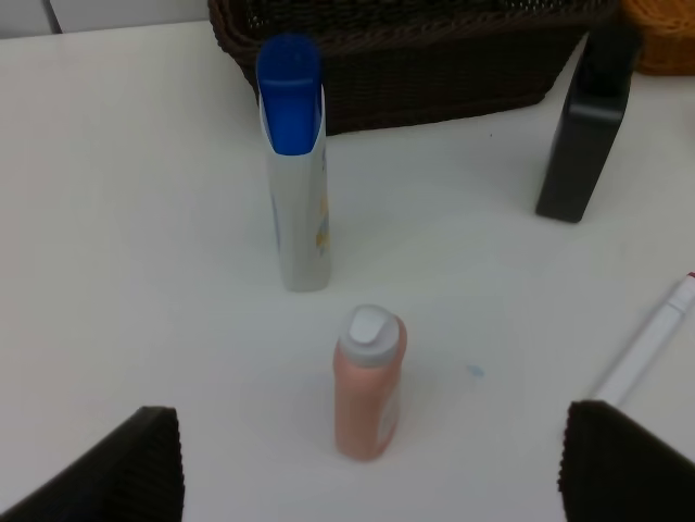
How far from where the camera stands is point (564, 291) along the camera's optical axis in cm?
45.0

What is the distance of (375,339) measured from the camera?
29.8cm

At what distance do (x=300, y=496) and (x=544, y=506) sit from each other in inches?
5.33

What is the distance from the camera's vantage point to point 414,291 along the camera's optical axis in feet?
1.47

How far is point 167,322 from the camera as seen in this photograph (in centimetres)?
43.1

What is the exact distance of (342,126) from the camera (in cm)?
52.8

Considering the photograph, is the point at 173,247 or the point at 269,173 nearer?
the point at 269,173

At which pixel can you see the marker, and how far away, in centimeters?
[648, 345], 42.6 centimeters

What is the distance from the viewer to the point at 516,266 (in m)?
0.46

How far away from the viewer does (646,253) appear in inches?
18.52

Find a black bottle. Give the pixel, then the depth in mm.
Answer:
[585, 132], 416 mm

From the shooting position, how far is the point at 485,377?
412 millimetres

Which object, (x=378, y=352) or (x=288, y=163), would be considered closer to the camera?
(x=378, y=352)

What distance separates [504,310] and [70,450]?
0.28 meters

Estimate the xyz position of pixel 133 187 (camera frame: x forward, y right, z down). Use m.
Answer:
(0.498, -0.166, -0.058)

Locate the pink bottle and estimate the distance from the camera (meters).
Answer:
[369, 383], 0.310 meters

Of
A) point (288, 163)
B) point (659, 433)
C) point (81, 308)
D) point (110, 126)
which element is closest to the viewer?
point (288, 163)

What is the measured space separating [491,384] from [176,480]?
315 mm

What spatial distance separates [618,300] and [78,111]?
1.448 feet

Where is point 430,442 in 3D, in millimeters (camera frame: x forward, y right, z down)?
(388, 45, 104)

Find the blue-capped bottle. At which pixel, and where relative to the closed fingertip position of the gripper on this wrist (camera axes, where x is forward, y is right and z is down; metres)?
(295, 163), offset (0.223, -0.034, -0.084)
